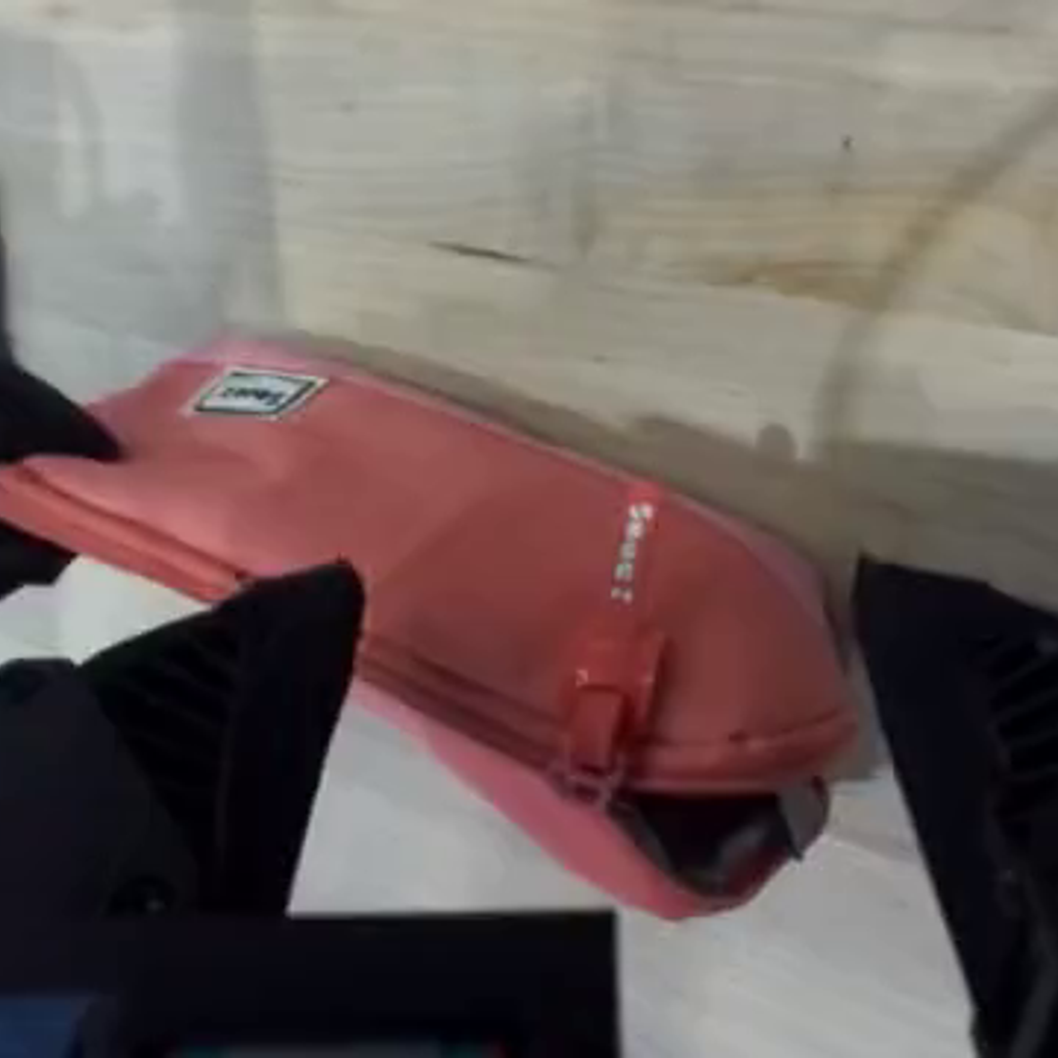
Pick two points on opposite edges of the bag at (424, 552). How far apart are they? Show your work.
True span ~ 21.5 cm
Endpoints: (148, 381), (823, 798)
Span in pixels = sqrt((823 - 148)**2 + (798 - 381)**2) = 793 px
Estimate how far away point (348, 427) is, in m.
0.27
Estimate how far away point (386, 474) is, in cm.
25.2
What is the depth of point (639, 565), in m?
0.23
